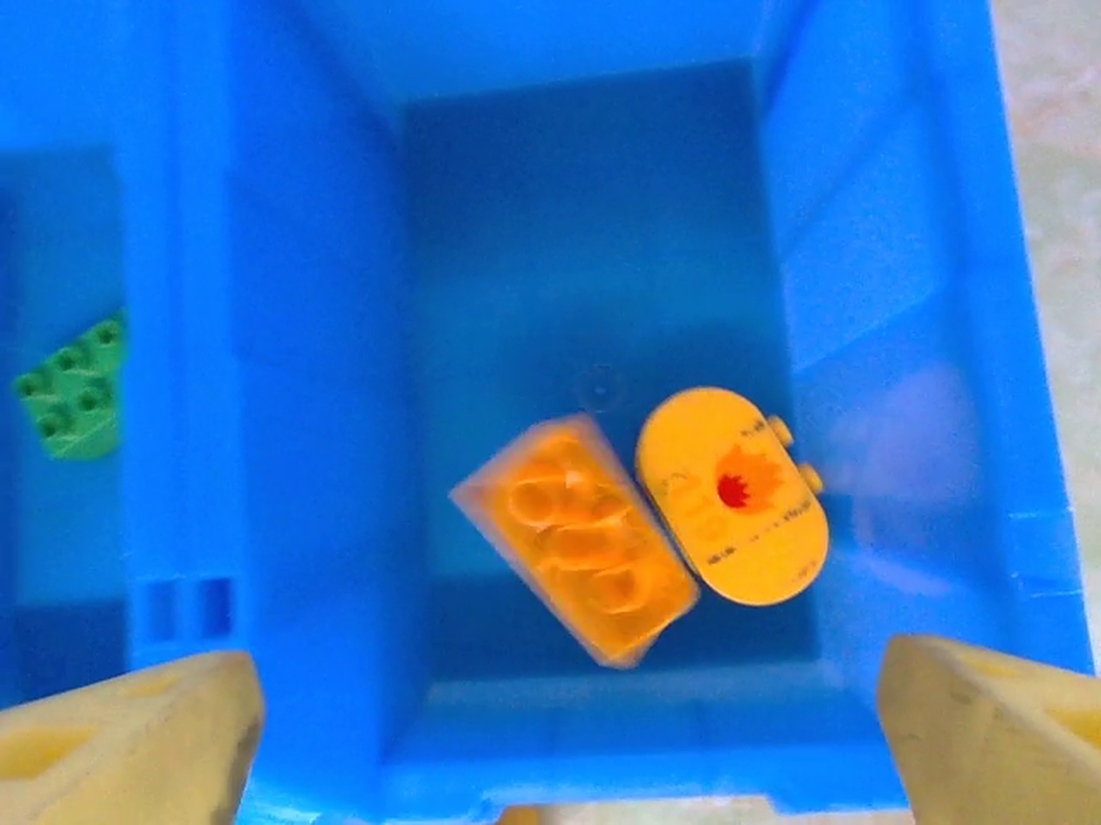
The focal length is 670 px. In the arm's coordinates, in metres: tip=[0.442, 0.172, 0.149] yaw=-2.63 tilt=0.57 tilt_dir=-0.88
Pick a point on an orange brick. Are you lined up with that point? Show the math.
Orange brick: pixel (577, 538)
Going straight down, the gripper lands at: (604, 593)
Error right in the picture ~ -0.007 m
Error up in the picture ~ 0.014 m
Picture right, in the arm's axes = (cos(yaw), sin(yaw)) = (cos(-2.63), sin(-2.63)) = (-0.872, -0.490)
Picture up, in the arm's axes = (-sin(yaw), cos(yaw)) = (0.490, -0.872)
Move = error right * picture right + error up * picture up = -0.007 * (-0.872, -0.490) + 0.014 * (0.490, -0.872) = (0.013, -0.009) m
New position = tip + move = (0.442, 0.172) + (0.013, -0.009) = (0.455, 0.163) m
Distance to move = sqrt(0.013**2 + (-0.009)**2) = 0.016 m
Lined up (within 0.02 m)? 0.016 < 0.02, so yes
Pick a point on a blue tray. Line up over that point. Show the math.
Blue tray: pixel (277, 344)
Going straight down, the gripper lands at: (604, 593)
Error right in the picture ~ -0.063 m
Error up in the picture ~ 0.059 m
Picture right, in the arm's axes = (cos(yaw), sin(yaw)) = (cos(-2.63), sin(-2.63)) = (-0.872, -0.490)
Picture up, in the arm's axes = (-sin(yaw), cos(yaw)) = (0.490, -0.872)
Move = error right * picture right + error up * picture up = -0.063 * (-0.872, -0.490) + 0.059 * (0.490, -0.872) = (0.084, -0.021) m
New position = tip + move = (0.442, 0.172) + (0.084, -0.021) = (0.526, 0.151) m
Distance to move = sqrt(0.084**2 + (-0.021)**2) = 0.087 m
Lined up before the move (within 0.02 m)? 0.087 >= 0.02, so no
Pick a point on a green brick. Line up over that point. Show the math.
Green brick: pixel (78, 392)
Going straight down, the gripper lands at: (604, 593)
Error right in the picture ~ -0.174 m
Error up in the picture ~ 0.063 m
Picture right, in the arm's axes = (cos(yaw), sin(yaw)) = (cos(-2.63), sin(-2.63)) = (-0.872, -0.490)
Picture up, in the arm's axes = (-sin(yaw), cos(yaw)) = (0.490, -0.872)
Move = error right * picture right + error up * picture up = -0.174 * (-0.872, -0.490) + 0.063 * (0.490, -0.872) = (0.183, 0.030) m
New position = tip + move = (0.442, 0.172) + (0.183, 0.030) = (0.625, 0.202) m
Distance to move = sqrt(0.183**2 + 0.030**2) = 0.185 m
Lined up before the move (within 0.02 m)? 0.185 >= 0.02, so no
